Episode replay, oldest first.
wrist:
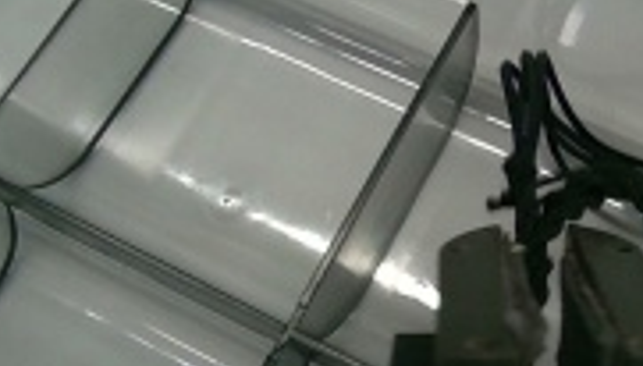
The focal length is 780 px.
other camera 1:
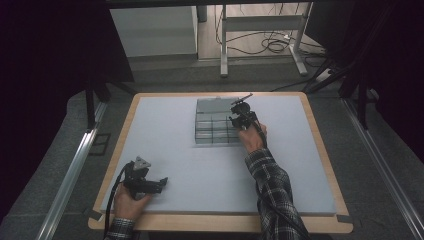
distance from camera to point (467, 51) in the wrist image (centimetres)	13.0
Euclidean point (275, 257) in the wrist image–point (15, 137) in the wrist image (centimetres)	4.6
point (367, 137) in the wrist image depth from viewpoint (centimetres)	14.4
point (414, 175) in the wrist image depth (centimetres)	13.3
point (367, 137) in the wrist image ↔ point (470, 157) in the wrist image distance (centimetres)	1.9
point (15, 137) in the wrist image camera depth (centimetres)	14.0
